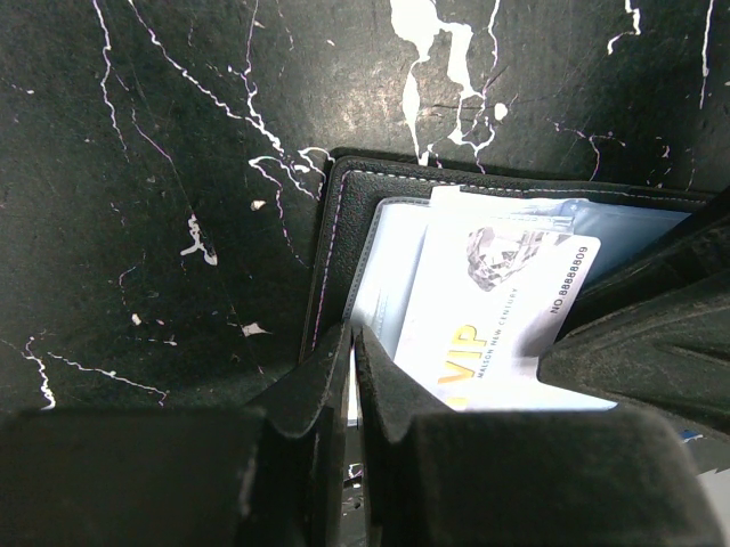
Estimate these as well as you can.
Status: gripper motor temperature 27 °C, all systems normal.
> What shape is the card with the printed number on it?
It is a rectangle with rounded corners.
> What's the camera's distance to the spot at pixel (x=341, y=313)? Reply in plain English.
The camera is 14.4 centimetres from the spot at pixel (x=341, y=313).
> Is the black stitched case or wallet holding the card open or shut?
Open
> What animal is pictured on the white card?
The picture on the white card is not an animal but a cut gem that looks like a diamond.
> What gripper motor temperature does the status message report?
The gripper motor temperature is reported as 27 °C.
